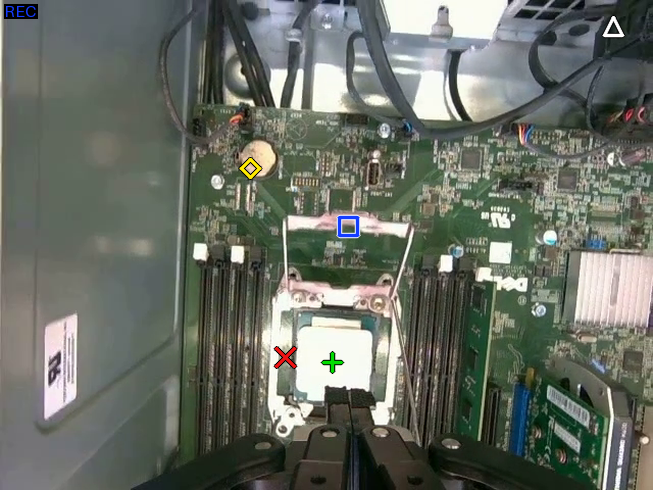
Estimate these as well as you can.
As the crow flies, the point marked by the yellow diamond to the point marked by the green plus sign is 0.121 metres.
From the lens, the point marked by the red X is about 0.241 metres away.
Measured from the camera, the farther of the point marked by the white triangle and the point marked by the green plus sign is the point marked by the green plus sign.
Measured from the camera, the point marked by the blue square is 0.234 metres away.
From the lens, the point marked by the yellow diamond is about 0.229 metres away.
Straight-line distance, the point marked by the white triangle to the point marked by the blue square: 0.154 metres.
